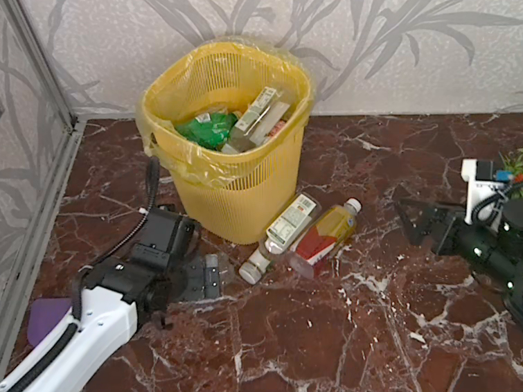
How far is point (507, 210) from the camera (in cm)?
61.8
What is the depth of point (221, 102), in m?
1.01
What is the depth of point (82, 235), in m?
1.03
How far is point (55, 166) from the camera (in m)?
1.20
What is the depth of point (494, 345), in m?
0.89
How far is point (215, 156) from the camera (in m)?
0.77
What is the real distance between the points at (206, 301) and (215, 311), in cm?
2.5
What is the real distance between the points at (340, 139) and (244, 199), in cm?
39.2
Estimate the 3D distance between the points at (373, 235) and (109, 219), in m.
0.54
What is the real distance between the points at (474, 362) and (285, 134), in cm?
50.6
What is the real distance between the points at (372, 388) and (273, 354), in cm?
17.4
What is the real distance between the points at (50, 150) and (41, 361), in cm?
83.4
